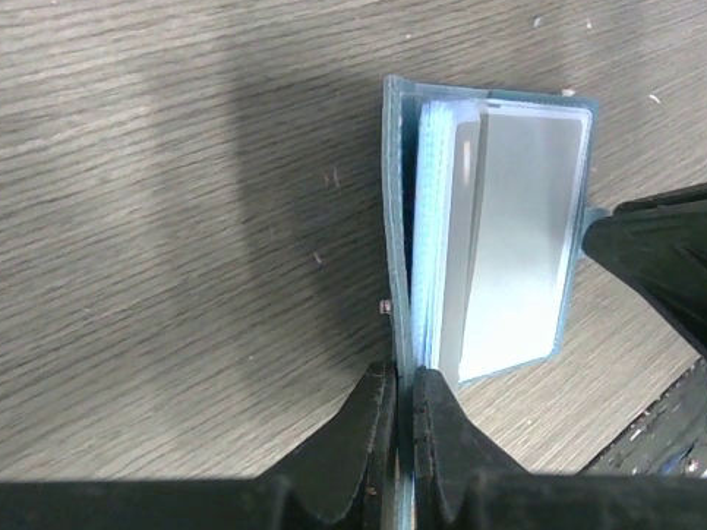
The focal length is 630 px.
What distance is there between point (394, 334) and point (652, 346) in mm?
244

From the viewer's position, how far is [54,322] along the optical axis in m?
0.14

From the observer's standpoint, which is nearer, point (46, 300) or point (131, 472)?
point (46, 300)

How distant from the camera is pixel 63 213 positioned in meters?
0.14

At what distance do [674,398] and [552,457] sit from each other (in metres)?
0.12

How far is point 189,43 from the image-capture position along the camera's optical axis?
14.6 centimetres

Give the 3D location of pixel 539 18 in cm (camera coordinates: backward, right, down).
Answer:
(-21.1, 6.3, -8.3)

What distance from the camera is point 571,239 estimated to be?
238 mm

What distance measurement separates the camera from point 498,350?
23.3 centimetres

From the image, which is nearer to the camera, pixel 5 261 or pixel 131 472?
pixel 5 261

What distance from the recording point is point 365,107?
0.18m

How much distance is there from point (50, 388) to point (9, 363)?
11mm

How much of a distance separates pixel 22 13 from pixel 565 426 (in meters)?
0.27

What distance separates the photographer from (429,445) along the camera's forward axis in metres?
0.09

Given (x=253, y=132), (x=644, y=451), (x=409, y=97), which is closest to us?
(x=409, y=97)

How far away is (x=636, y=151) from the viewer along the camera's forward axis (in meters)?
0.27

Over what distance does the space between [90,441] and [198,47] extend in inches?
3.74

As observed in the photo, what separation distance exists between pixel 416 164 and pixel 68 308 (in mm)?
82

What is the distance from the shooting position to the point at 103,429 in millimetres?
155

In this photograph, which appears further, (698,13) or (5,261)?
(698,13)

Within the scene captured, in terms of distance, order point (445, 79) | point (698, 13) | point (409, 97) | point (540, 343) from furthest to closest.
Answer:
point (698, 13), point (540, 343), point (445, 79), point (409, 97)

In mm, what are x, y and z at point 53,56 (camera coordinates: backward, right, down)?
(-131, -58, -41)

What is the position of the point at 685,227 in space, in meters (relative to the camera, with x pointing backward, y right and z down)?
(-0.193, 0.106, -0.012)
